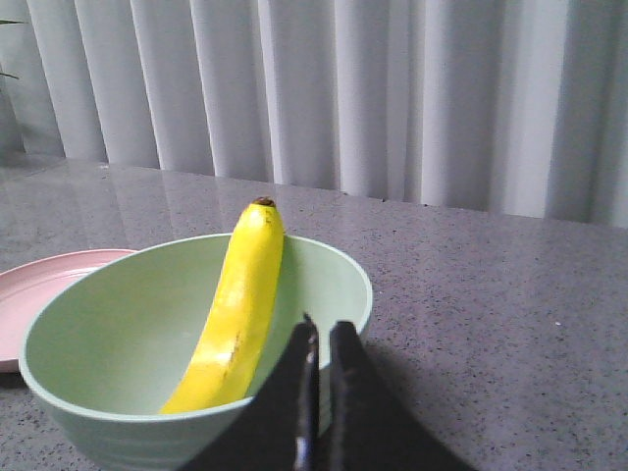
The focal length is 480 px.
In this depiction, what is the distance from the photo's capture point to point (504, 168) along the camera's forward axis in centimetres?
64.8

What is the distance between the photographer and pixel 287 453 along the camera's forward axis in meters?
0.065

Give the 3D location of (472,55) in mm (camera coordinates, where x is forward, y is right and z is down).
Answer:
(612, 195, -215)

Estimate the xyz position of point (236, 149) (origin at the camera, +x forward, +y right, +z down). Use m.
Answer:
(0.875, -0.147, -0.138)

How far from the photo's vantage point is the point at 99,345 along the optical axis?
0.311m

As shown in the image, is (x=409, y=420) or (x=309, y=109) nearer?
(x=409, y=420)

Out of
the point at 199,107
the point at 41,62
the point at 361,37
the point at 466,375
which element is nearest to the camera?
the point at 466,375

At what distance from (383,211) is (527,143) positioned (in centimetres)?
20.4

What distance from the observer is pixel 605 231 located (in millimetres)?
573

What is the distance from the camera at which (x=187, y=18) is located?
2.674ft

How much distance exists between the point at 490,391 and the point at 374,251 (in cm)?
24.4

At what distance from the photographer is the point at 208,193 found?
0.813 metres

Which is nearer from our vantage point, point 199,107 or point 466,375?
point 466,375

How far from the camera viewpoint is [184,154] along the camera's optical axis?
948mm

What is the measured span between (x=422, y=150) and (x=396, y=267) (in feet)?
0.799

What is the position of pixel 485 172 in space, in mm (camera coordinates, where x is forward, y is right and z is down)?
(664, 230, -73)

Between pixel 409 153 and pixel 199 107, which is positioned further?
pixel 199 107

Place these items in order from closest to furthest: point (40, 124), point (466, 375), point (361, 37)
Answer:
point (466, 375)
point (361, 37)
point (40, 124)

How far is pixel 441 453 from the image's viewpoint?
64 millimetres

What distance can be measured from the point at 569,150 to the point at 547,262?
0.557 feet

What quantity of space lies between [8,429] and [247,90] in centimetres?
61.2

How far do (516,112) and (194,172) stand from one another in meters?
0.601

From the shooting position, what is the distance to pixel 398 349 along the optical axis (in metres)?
0.384
